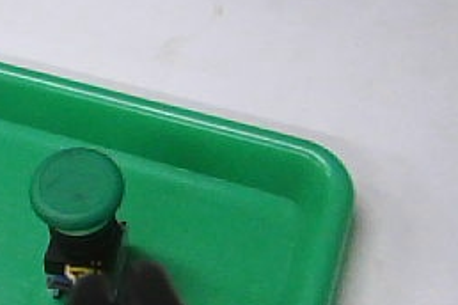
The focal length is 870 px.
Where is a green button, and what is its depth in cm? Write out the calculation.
Location: (78, 185)
Opposite edges: (38, 170), (116, 209)
Size in pixels = sqrt((116 - 38)**2 + (209 - 170)**2) = 87 px
Actual size ~ 3.6 cm
Depth = focal length * actual size / size in pixels = 870 * 3.6 / 87 = 36.0 cm
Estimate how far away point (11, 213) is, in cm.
42.9
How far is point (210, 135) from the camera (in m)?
0.426
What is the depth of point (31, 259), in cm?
41.3
